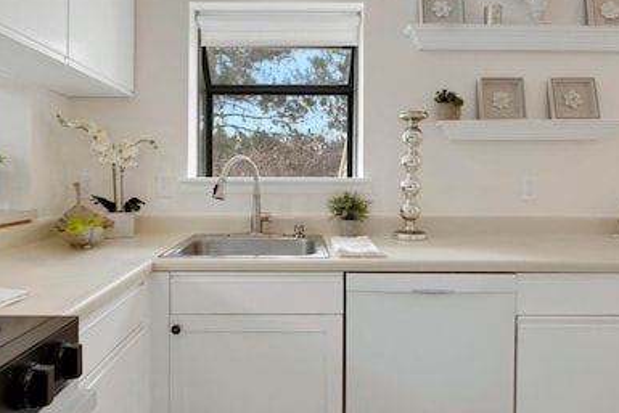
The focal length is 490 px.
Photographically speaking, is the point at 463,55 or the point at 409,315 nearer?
the point at 409,315

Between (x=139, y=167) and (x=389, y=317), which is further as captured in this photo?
(x=139, y=167)

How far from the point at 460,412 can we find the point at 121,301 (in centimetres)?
114

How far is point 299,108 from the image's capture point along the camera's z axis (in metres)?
2.48

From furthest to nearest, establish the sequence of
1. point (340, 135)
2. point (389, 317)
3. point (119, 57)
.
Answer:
1. point (340, 135)
2. point (119, 57)
3. point (389, 317)

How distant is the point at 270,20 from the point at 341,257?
1284mm

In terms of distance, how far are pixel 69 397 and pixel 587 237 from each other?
2.14 metres

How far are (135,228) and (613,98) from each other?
7.48 ft

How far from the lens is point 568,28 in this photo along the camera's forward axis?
7.02ft

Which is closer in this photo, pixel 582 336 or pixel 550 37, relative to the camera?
pixel 582 336

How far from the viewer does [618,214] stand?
2.32m

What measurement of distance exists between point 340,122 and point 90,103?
3.95ft

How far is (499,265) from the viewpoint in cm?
165

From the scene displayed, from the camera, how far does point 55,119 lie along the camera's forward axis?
6.79 ft

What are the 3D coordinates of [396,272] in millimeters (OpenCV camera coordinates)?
(285, 214, 1650)

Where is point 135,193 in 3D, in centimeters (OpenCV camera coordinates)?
(-82, -6, 228)

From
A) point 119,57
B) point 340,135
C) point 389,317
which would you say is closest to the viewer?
point 389,317

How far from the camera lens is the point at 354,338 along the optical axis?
1658mm

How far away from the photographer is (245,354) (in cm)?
165

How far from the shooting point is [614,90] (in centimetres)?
229

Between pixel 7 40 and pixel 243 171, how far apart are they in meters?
1.26

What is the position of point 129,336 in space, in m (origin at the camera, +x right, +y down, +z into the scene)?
(-0.52, 0.38, 1.44)

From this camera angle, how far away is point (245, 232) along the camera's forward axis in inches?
88.5
